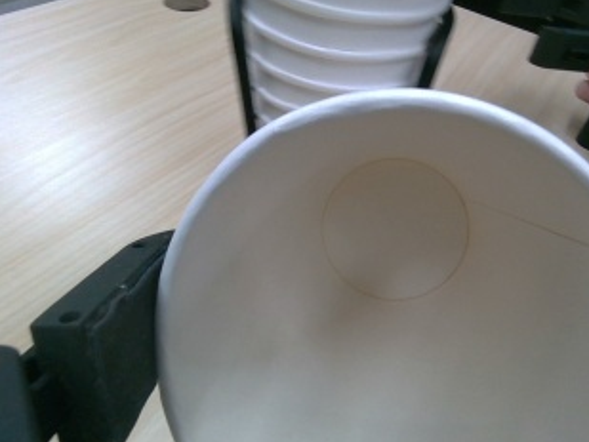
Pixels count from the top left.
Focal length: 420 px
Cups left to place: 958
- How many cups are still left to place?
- There are 958 cups left to place.
- Verify: the spot at (584,397) has smaller depth from the camera than the paper cup located at (401,277).
- Yes.
- Estimate the distance between the camera and the spot at (151,128). Answer in a sentence.
- I'd say 31.8 centimetres.
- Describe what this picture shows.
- A close-up looks down into an empty white paper cup beside a black gripper part, with a stack of white cups in a black holder behind it on a light wood surface.
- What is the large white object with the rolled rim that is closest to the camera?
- A paper cup
- Not the pixel distance, the real one: how far is the spot at (231,23) from the paper cup located at (401,277)? Tell me briefly.
- Estimated: 12.5 centimetres.
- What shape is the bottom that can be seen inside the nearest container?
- Round
